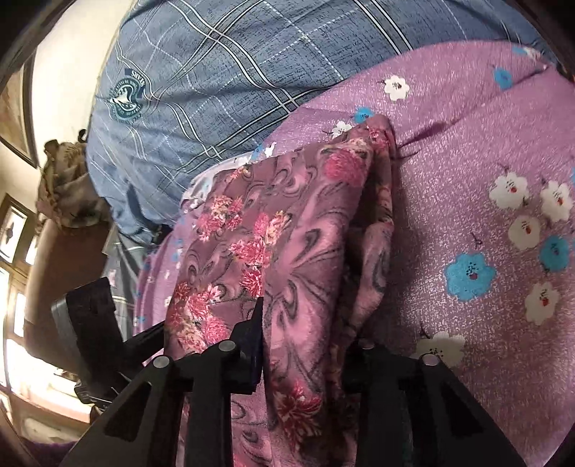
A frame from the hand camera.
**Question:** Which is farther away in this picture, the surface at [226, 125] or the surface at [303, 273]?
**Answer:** the surface at [226, 125]

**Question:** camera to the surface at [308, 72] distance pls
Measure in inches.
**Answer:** 7.1 inches

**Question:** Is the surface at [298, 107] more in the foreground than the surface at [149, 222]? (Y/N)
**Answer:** Y

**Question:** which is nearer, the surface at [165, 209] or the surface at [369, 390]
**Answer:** the surface at [369, 390]

